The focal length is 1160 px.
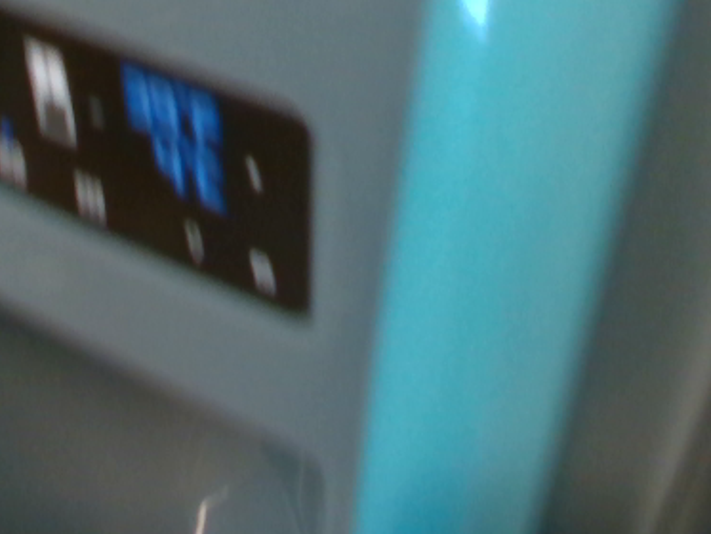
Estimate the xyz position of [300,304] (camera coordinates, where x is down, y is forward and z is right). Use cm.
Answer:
(0.4, 12.7, -0.6)

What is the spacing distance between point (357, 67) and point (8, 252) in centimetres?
7.0

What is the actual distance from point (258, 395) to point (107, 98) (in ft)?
0.129

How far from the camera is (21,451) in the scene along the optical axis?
9.16 inches

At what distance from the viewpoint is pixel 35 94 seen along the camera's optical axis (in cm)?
13.3

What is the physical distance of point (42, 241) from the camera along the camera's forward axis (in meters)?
0.149

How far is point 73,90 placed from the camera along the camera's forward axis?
0.424 ft

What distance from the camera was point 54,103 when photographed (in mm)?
132

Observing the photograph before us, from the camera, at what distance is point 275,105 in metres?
0.113

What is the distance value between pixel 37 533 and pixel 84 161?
0.464 feet

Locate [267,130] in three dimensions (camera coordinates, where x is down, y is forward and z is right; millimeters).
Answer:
(-14, 116, -9)

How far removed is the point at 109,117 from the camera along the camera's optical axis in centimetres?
12.8

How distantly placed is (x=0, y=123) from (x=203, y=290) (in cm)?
3.3

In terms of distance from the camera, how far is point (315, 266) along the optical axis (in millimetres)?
122

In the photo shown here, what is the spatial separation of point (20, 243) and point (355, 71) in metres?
0.066

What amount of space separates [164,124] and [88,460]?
0.142 m

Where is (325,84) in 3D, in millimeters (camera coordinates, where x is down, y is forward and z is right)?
(-17, 109, -3)

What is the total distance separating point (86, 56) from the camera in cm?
12.4
